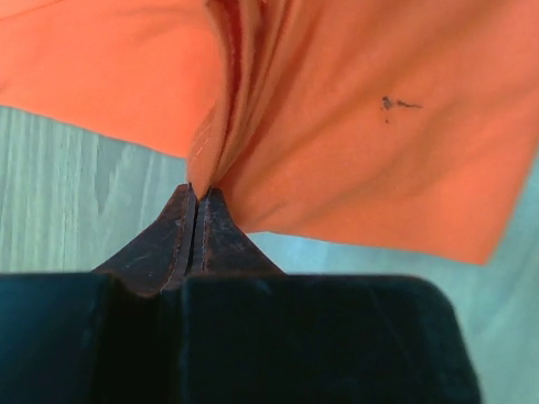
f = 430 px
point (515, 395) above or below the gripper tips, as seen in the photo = below
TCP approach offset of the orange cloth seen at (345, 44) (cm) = 7
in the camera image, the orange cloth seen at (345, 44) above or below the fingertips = above
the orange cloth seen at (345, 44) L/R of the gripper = right
